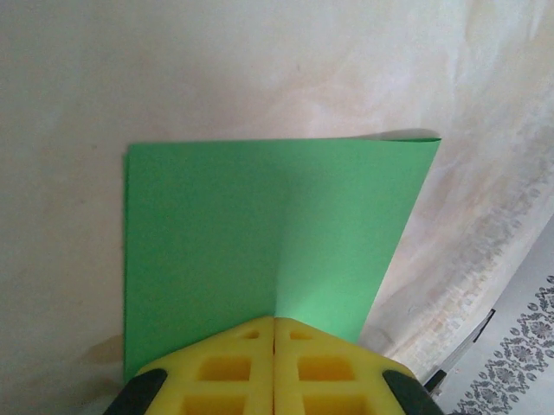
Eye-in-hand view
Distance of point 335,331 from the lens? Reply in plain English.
The camera sees point 335,331 at a depth of 12.9 centimeters.
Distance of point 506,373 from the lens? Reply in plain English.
The camera sees point 506,373 at a depth of 62.3 centimeters.
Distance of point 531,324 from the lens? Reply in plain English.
The camera sees point 531,324 at a depth of 58.2 centimeters.
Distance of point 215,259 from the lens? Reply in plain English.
The camera sees point 215,259 at a depth of 6.8 centimeters.
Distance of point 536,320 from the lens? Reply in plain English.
The camera sees point 536,320 at a depth of 57.7 centimeters.
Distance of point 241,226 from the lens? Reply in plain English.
The camera sees point 241,226 at a depth of 6.8 centimeters.
